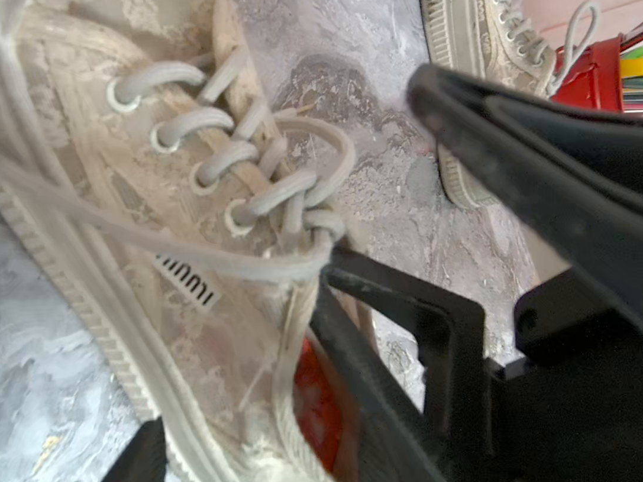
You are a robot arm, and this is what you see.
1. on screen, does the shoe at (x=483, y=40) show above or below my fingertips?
above
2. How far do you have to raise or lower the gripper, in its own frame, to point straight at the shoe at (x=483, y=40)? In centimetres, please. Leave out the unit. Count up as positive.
5.6
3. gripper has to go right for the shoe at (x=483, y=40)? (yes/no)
yes
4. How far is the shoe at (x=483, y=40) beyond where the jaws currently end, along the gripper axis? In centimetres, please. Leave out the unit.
28.0
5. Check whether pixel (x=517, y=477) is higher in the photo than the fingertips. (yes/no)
no
